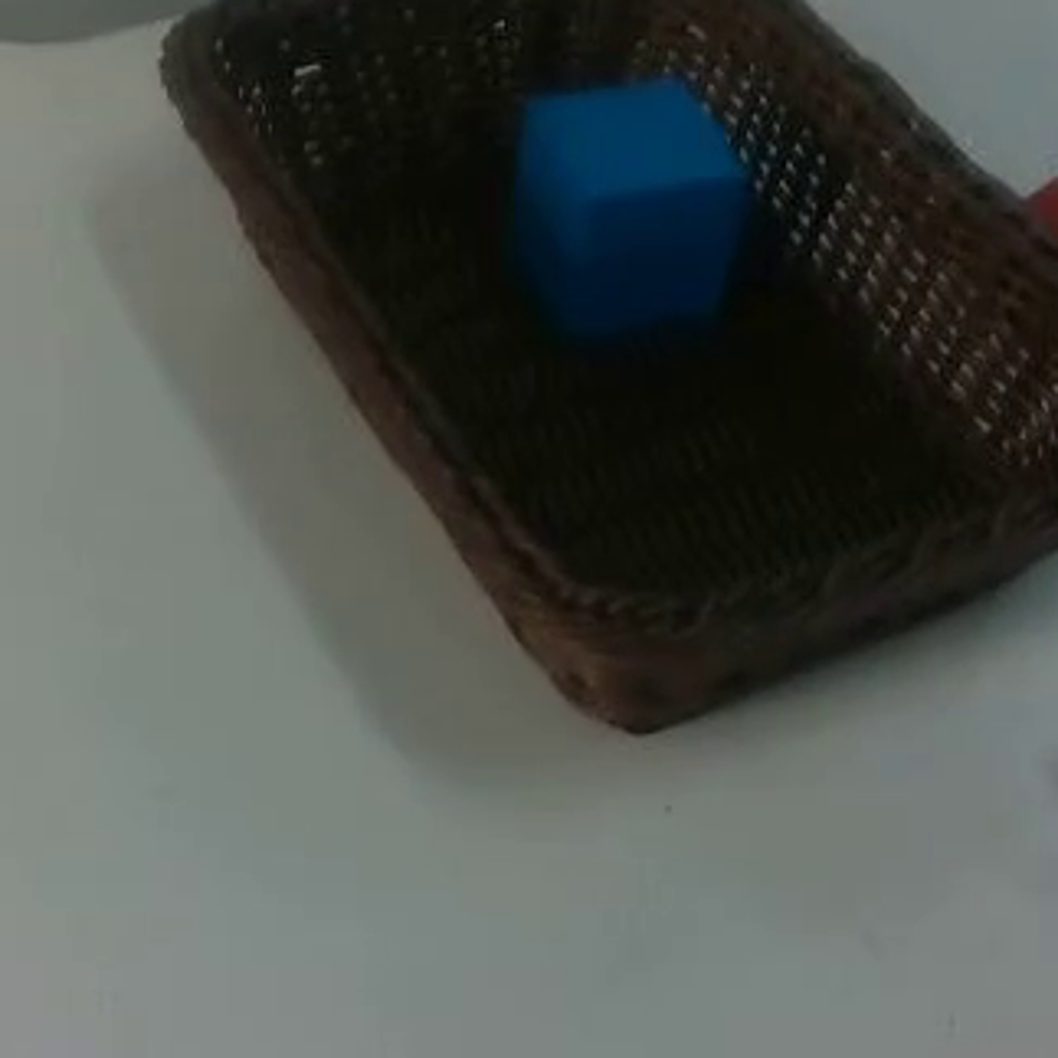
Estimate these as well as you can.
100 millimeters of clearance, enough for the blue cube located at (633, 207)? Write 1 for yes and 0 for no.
1

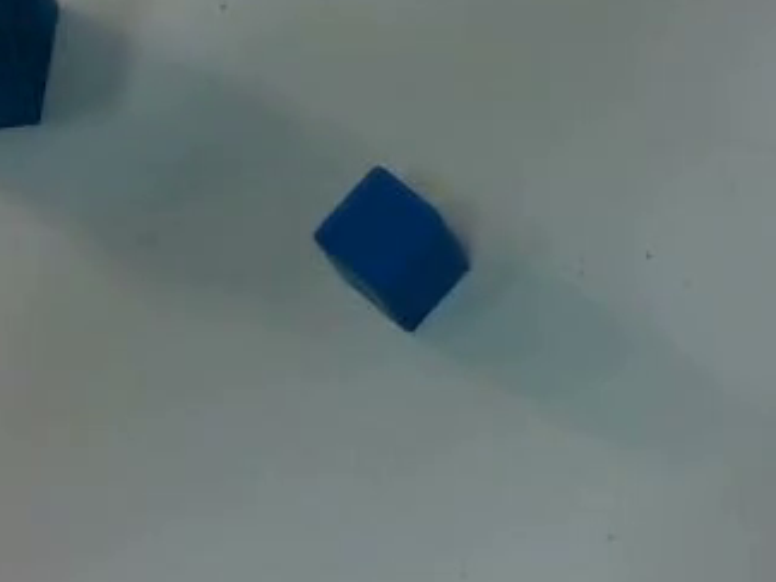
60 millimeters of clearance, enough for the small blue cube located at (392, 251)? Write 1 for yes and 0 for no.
1

